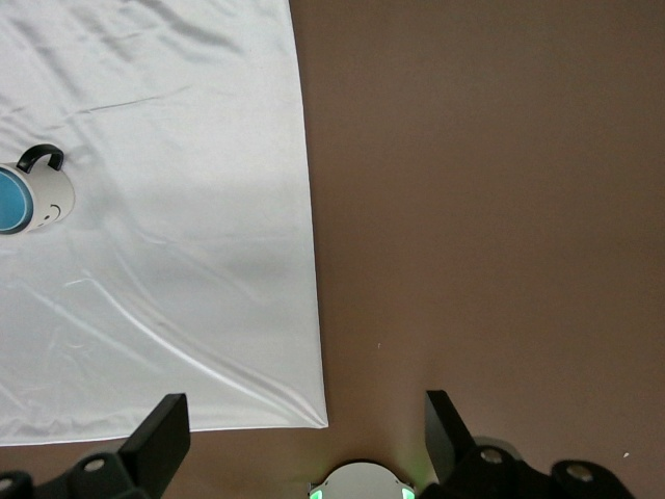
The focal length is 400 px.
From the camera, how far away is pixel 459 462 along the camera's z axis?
108 millimetres

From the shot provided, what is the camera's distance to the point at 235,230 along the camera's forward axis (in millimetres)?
589

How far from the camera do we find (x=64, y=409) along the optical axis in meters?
0.68

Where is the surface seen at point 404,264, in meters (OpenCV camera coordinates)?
(0.104, 0.020, 0.603)

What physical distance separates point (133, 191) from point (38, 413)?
43.8 centimetres

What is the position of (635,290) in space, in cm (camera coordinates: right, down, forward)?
(46.0, 6.0, 61.0)

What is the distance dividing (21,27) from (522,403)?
0.91m

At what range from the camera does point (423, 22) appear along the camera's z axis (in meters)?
0.51

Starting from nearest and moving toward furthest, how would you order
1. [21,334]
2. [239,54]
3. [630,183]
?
[239,54] → [630,183] → [21,334]

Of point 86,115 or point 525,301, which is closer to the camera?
point 86,115

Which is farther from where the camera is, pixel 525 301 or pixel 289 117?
pixel 525 301

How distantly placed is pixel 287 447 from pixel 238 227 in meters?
0.40

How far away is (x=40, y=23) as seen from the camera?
513 millimetres

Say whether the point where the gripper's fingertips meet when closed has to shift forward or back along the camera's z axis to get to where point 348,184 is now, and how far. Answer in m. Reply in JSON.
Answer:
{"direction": "forward", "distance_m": 0.406}

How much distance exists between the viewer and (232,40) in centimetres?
51.7

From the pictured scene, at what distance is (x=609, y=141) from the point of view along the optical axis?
0.55 m

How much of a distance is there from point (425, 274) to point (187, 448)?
19.59 inches

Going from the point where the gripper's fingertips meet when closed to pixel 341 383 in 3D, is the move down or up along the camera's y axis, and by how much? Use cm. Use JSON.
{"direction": "down", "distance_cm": 15.8}

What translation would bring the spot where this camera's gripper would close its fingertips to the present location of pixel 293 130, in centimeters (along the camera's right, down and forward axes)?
(-4.6, -22.4, 38.4)

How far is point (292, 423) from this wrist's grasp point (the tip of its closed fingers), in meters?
0.57

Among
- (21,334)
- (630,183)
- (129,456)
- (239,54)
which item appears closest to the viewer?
(129,456)

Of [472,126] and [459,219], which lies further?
[459,219]

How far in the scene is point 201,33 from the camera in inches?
20.28

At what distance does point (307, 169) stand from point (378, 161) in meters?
0.10

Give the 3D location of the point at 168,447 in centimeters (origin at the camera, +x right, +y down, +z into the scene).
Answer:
(-5.5, 6.5, 13.1)

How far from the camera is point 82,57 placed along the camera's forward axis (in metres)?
0.52

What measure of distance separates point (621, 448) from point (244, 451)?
25.94 inches
